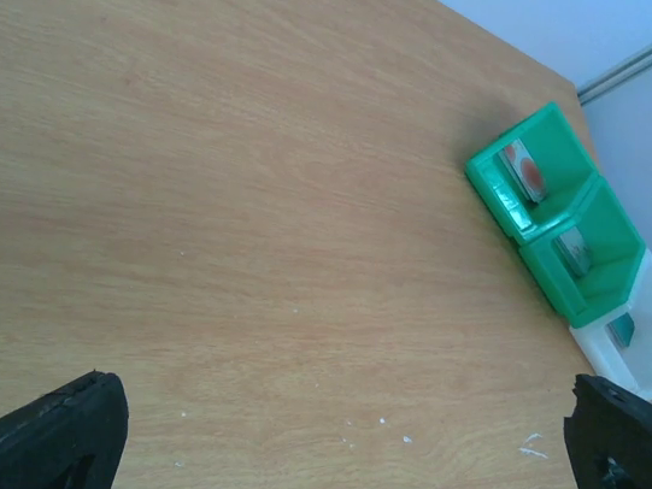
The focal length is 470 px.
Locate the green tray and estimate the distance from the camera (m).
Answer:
[503,200], 0.542 m

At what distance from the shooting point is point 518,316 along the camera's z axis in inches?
21.44

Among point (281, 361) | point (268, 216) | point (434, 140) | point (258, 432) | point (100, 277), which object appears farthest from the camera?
point (434, 140)

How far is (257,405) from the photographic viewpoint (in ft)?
1.116

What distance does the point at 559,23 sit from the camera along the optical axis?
766mm

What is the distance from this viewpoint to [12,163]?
0.304 metres

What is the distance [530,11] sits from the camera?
0.739 m

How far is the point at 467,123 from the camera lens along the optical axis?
62.4cm

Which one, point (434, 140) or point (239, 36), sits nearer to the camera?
point (239, 36)

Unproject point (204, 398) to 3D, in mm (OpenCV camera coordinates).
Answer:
(-82, 103, 322)

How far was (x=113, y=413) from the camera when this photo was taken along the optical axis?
92 millimetres

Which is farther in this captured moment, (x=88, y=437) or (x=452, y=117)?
(x=452, y=117)

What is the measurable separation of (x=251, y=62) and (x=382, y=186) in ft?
0.582

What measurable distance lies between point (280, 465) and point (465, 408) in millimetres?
202

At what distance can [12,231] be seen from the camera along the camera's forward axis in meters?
0.292

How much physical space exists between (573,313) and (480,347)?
0.151m

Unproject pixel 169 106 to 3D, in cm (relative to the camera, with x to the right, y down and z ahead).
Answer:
(-12.6, -11.2, 38.1)

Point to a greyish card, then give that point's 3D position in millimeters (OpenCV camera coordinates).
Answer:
(574, 251), at (349, 9, 649)

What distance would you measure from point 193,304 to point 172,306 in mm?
14
